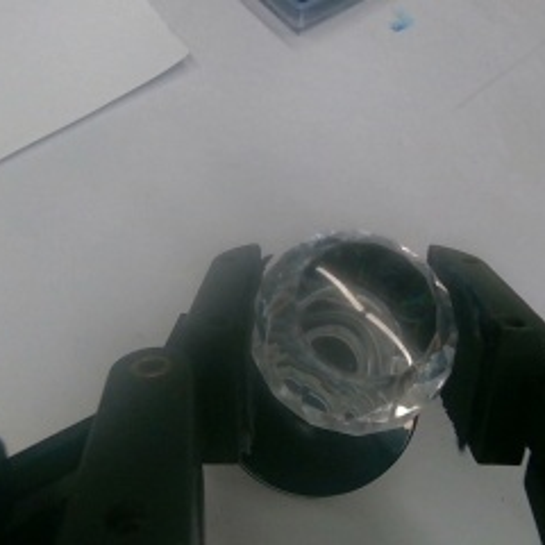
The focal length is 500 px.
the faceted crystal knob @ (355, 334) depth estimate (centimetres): 8.9
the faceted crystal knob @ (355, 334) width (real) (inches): 1.4
